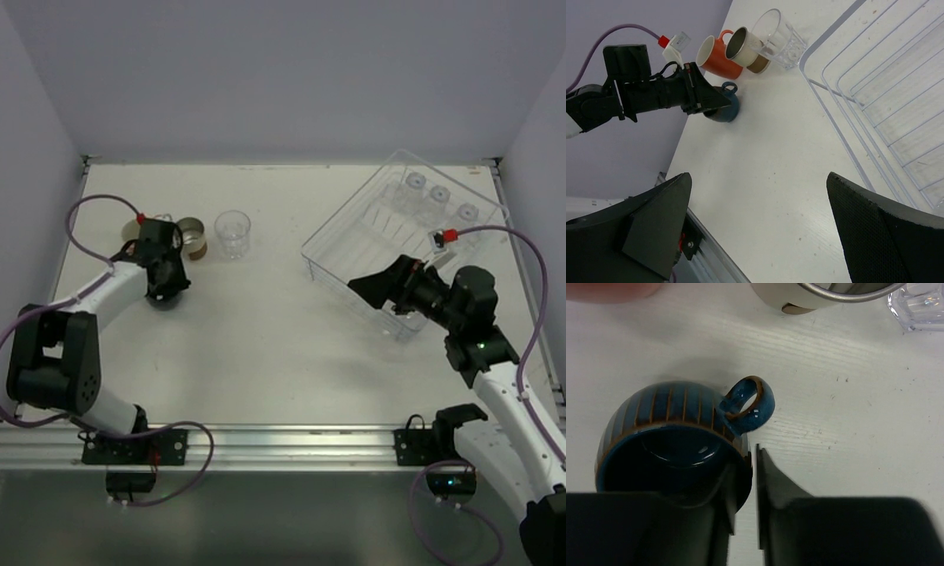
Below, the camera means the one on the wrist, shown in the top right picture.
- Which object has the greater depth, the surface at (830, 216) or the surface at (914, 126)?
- the surface at (830, 216)
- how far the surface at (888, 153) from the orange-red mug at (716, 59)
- ~432 mm
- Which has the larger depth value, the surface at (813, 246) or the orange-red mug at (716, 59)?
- the orange-red mug at (716, 59)
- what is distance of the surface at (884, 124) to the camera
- ~304 mm
